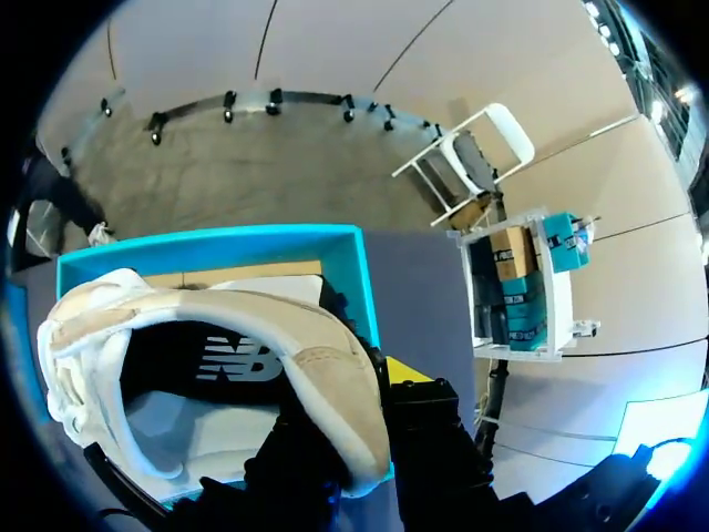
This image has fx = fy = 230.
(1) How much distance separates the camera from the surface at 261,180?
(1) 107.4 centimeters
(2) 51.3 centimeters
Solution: (1) 107.4 centimeters
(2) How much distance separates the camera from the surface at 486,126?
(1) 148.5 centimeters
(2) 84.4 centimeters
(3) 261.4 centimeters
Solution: (1) 148.5 centimeters
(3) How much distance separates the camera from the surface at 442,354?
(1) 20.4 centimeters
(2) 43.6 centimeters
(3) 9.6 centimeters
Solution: (2) 43.6 centimeters
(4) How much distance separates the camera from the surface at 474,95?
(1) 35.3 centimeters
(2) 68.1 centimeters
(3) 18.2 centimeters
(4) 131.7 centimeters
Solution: (4) 131.7 centimeters
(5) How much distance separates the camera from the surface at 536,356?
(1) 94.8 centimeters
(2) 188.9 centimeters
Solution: (1) 94.8 centimeters
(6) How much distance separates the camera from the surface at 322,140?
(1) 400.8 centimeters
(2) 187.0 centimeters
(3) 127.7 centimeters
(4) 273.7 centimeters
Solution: (3) 127.7 centimeters
